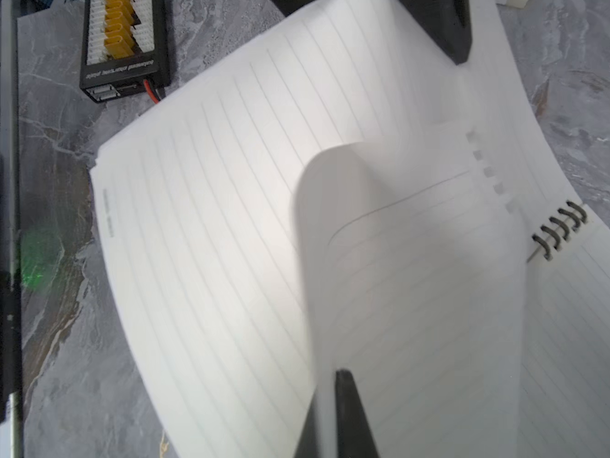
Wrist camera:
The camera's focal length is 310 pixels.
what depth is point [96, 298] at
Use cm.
22.7 cm.
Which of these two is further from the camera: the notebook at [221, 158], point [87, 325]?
Point [87, 325].
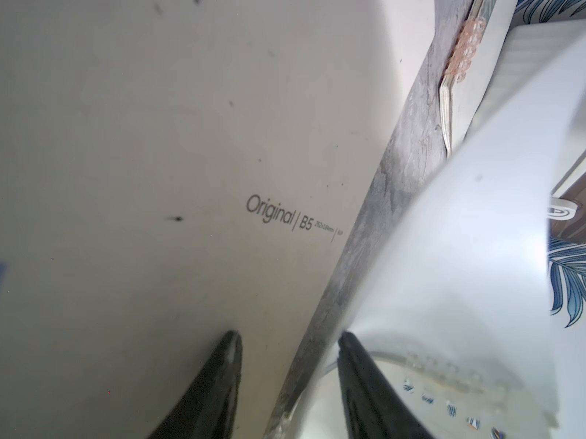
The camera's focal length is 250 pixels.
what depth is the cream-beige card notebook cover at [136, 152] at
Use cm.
5.0 cm.
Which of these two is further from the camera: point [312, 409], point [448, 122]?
Point [448, 122].
